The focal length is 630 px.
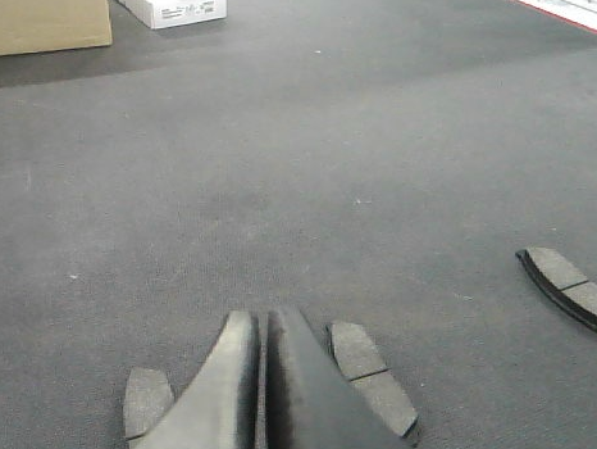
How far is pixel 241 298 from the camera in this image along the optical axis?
502 mm

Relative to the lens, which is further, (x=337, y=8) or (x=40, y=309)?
(x=337, y=8)

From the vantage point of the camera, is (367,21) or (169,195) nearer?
(169,195)

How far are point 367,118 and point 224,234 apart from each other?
0.287m

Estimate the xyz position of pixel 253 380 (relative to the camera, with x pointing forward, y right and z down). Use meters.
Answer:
(0.102, -0.007, 0.025)

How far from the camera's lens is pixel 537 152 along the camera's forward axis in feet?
2.345

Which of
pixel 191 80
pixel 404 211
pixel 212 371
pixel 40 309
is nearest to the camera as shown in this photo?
pixel 212 371

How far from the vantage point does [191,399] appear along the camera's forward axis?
91mm

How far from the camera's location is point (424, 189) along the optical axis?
0.642m

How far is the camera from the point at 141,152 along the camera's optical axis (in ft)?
2.267

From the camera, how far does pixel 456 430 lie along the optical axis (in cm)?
41.3

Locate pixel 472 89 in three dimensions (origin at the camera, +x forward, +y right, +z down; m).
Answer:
(0.853, 0.229, -0.180)

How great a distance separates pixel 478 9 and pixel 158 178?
0.759 m

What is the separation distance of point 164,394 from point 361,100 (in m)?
0.515

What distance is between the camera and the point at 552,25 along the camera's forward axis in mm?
1079

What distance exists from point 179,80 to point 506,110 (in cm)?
42.8

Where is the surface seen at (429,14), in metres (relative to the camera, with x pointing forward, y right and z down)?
(1.118, 0.229, -0.368)

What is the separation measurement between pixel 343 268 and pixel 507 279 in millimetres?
133

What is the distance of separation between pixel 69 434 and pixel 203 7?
0.813 metres

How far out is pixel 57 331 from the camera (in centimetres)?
46.7

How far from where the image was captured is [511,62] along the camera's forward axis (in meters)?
0.937

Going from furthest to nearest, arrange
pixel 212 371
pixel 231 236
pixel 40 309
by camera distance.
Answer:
1. pixel 231 236
2. pixel 40 309
3. pixel 212 371
